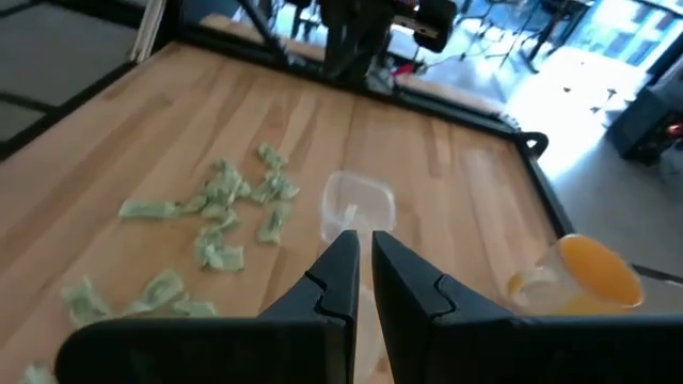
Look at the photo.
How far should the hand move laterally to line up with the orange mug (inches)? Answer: 8.6in to the right, roughly.
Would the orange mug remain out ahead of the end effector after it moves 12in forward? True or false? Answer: False
